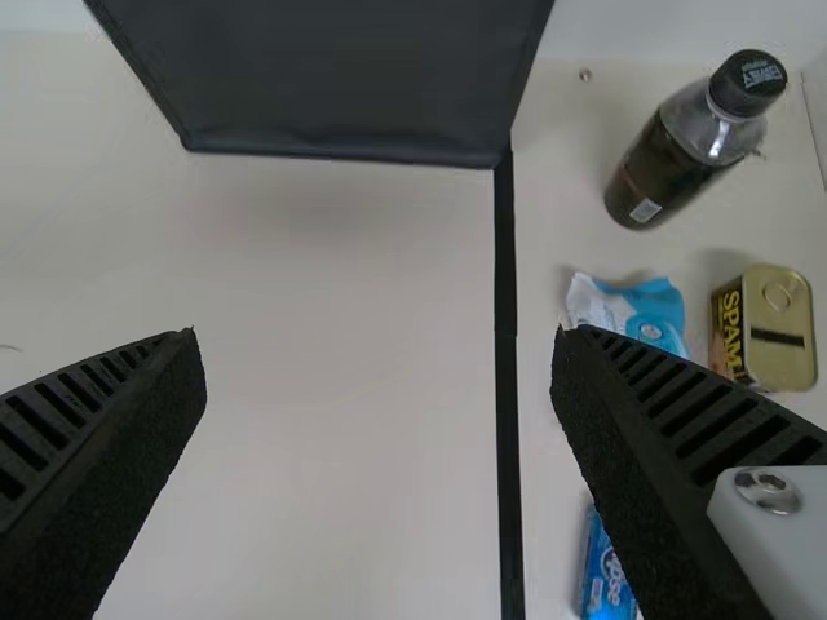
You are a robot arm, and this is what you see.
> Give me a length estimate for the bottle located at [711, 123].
17.0 cm
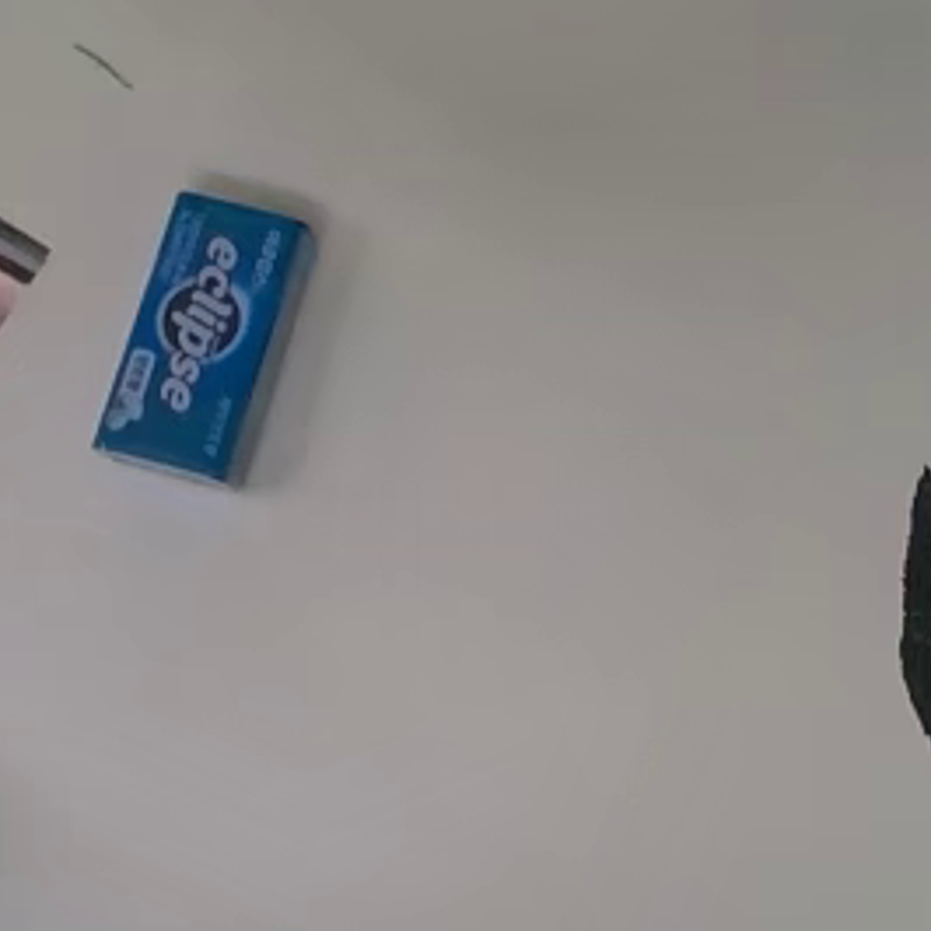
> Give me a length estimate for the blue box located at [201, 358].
7.6 cm
